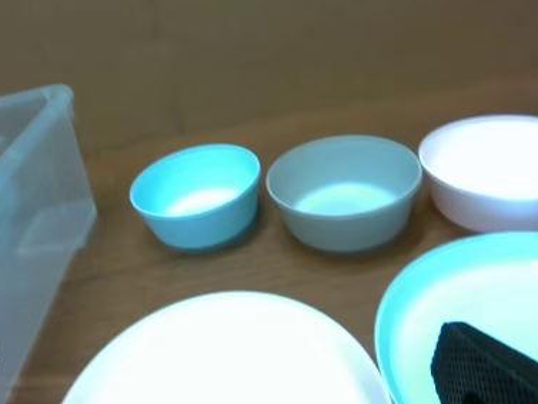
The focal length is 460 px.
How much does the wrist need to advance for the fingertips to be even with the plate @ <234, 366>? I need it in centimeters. Close to 14.1 centimetres.
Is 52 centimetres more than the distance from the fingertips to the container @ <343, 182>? yes
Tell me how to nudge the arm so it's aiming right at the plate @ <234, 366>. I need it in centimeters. The move is 1.6 centimetres to the right and 15.3 centimetres down.
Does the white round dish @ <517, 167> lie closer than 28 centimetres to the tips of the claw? no
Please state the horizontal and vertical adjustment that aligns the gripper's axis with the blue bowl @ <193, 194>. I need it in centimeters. The in-plane displacement from the gripper axis to the blue bowl @ <193, 194> amounts to 1.6 centimetres to the left and 13.7 centimetres down.
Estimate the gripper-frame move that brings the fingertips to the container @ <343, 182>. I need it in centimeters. The TCP reaches the container @ <343, 182> after a tool-frame translation of 12.3 centimetres to the right, 10.8 centimetres down and 31.6 centimetres forward.
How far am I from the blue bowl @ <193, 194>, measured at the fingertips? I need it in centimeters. Around 37.4 centimetres, I'd say.
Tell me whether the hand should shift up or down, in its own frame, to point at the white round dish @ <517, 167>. In the end effector's frame, the vertical direction toward the white round dish @ <517, 167> is down.
